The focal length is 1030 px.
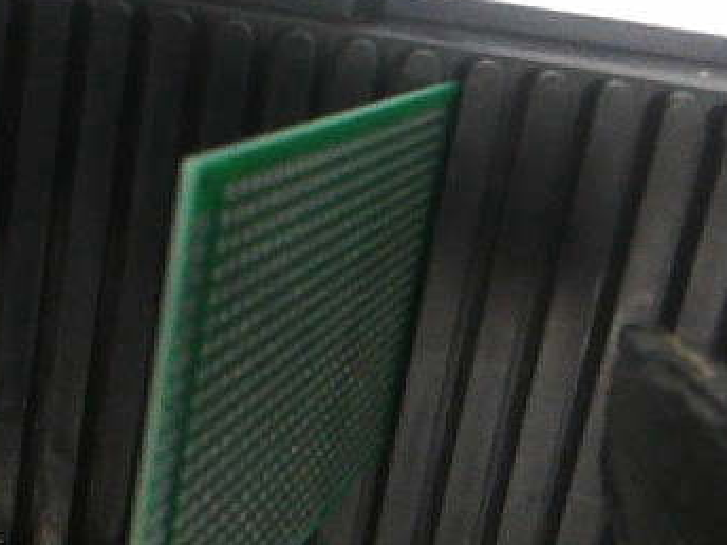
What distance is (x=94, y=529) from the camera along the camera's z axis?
0.177m

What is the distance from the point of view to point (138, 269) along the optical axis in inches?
6.44

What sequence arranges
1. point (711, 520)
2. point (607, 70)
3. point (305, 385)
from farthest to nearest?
point (607, 70) → point (305, 385) → point (711, 520)

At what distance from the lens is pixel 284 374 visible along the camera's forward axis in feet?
0.391

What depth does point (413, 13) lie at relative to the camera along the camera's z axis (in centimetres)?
18.3

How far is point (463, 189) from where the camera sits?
0.518 ft

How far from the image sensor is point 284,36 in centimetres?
15.3

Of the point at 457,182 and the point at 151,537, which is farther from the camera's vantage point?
the point at 457,182

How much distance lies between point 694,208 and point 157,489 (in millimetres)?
96

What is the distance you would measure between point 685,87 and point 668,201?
17mm

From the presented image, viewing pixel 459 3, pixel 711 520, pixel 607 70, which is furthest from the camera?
pixel 459 3

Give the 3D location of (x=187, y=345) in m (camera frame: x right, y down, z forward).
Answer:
(-0.016, 0.007, 0.093)

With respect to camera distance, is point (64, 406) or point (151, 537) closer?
point (151, 537)

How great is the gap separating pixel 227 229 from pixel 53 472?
9.7 centimetres

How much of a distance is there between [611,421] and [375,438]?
59 mm

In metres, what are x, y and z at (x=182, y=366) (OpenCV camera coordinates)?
(-0.016, 0.008, 0.093)

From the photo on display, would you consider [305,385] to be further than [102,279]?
No

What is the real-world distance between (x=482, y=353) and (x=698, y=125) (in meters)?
0.047

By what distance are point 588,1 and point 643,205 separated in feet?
0.153

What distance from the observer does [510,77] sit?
0.156m

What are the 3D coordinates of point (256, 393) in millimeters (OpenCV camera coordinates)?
(-11, 13, 112)

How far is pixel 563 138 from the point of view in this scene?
0.513 ft

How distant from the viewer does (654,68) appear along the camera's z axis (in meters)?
0.166
